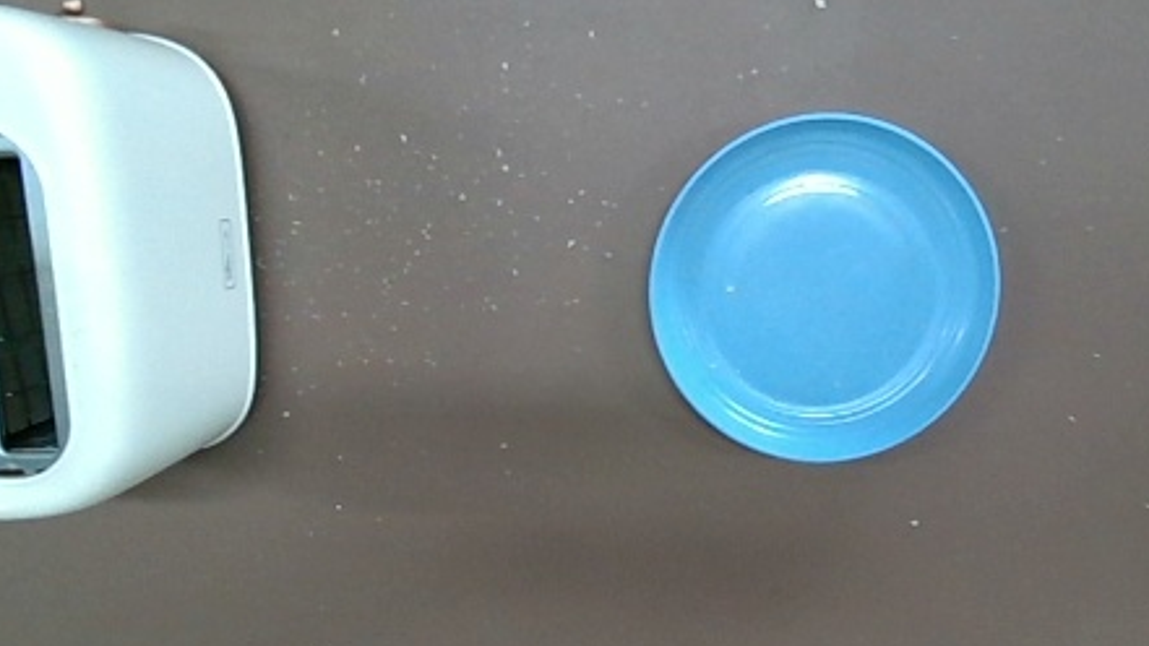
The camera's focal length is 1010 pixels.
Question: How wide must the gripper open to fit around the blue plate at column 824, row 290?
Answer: Just about 19.7 cm.

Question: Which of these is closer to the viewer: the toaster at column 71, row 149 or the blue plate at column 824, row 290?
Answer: Should be the toaster.

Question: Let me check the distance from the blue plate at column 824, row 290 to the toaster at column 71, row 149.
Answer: My estimate is 38.1 cm.

